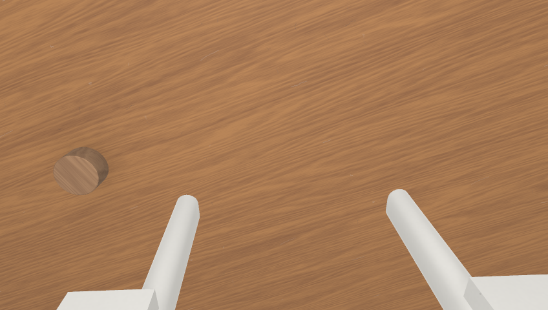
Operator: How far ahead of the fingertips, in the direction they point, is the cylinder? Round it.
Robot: around 6 inches
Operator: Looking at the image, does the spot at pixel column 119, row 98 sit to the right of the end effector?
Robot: no
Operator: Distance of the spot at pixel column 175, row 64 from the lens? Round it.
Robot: around 11 inches
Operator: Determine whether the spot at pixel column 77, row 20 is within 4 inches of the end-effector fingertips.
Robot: no
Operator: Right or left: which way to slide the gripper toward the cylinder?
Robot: left
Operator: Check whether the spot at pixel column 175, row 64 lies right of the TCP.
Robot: no
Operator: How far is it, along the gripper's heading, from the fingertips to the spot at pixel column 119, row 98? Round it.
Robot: around 7 inches
